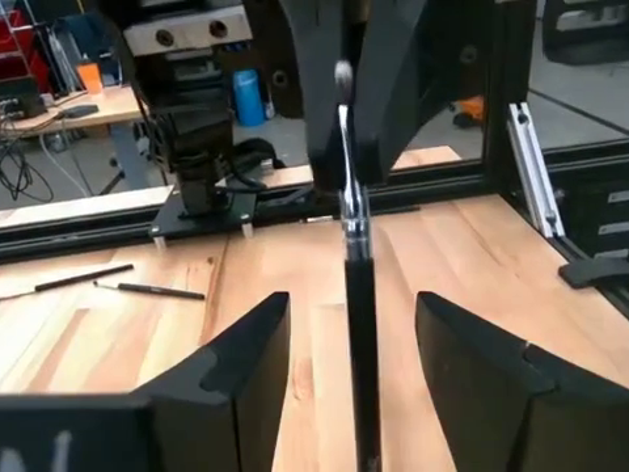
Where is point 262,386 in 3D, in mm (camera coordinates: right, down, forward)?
(-9, 26, 74)

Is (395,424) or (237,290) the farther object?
(237,290)

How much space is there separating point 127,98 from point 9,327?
1.545 metres

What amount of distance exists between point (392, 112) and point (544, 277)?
0.347 m

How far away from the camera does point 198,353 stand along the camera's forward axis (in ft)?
0.236

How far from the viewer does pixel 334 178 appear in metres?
0.084

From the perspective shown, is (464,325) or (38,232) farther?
(38,232)

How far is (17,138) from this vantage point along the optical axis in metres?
1.561

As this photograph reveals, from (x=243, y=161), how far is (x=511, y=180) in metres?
0.358

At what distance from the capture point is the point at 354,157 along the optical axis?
0.083 meters

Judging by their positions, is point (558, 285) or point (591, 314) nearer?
point (591, 314)

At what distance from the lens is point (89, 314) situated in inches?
16.25

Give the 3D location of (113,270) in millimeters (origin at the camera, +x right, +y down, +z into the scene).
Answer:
(-223, 39, 471)

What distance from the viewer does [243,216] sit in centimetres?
49.7

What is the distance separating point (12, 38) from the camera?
354.0cm

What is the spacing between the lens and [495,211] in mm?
478

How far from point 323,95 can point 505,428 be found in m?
0.068
